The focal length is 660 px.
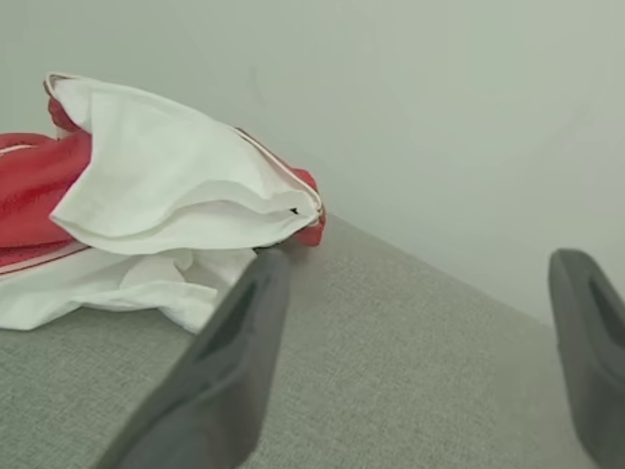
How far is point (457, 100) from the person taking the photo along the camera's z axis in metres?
0.636

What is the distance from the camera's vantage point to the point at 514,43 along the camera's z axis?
0.599 metres

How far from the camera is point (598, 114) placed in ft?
1.936

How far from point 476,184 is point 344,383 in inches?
14.61

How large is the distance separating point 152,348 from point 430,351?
6.21 inches

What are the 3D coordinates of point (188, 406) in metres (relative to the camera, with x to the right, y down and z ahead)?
(-0.014, 0.020, 0.078)

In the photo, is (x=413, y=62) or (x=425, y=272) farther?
(x=413, y=62)

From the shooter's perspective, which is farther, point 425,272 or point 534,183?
point 534,183

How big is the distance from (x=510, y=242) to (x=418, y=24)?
0.239 metres

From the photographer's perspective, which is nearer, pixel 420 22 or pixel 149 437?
pixel 149 437

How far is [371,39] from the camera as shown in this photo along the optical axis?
0.649 m

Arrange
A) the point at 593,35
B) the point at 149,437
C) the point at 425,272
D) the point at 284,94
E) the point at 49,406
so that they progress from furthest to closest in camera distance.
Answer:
1. the point at 284,94
2. the point at 593,35
3. the point at 425,272
4. the point at 49,406
5. the point at 149,437

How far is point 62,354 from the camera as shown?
31.3 centimetres

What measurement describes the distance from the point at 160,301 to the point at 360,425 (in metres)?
0.113

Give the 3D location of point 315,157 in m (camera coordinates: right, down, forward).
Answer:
(0.004, -0.082, 0.712)

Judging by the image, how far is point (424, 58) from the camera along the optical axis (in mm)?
635

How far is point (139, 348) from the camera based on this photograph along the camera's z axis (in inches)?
12.85

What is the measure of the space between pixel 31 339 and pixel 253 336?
0.257m

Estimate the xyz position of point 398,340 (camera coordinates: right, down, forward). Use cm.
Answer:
(5.1, 6.3, 39.0)

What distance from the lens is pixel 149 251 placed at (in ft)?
1.068

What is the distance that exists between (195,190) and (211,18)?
1.408 ft

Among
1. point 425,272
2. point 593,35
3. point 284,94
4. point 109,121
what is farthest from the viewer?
point 284,94

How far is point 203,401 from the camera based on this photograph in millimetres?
79
